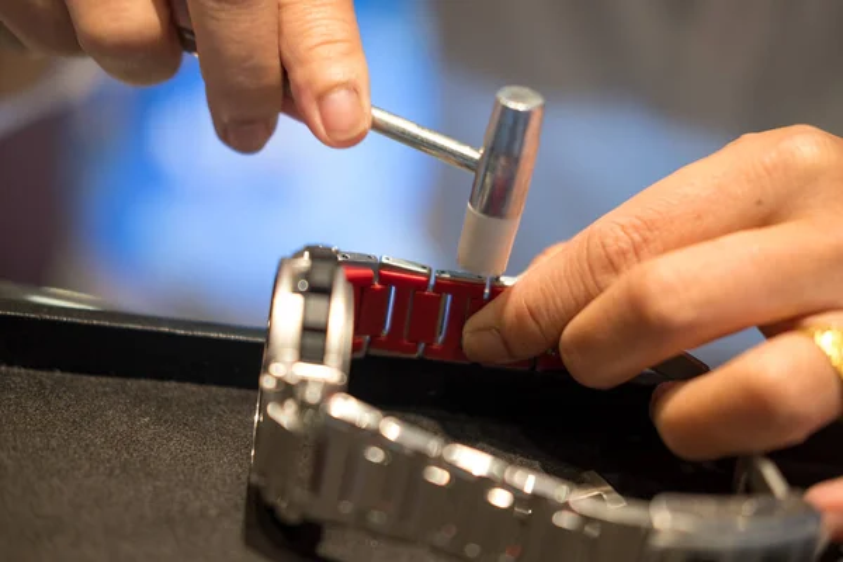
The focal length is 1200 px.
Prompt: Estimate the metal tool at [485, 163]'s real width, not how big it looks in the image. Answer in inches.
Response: The span of the metal tool at [485, 163] from edge to edge is 1.5 inches.

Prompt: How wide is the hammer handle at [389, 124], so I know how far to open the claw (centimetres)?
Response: Measured across, the hammer handle at [389, 124] comes to 0.5 centimetres.

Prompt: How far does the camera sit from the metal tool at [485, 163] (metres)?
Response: The camera sees the metal tool at [485, 163] at a depth of 0.254 metres.

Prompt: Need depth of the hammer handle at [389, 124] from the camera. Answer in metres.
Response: Measured from the camera, the hammer handle at [389, 124] is 0.271 metres away.

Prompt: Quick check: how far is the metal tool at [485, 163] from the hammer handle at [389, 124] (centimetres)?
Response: As the crow flies, the metal tool at [485, 163] to the hammer handle at [389, 124] is 2.9 centimetres.

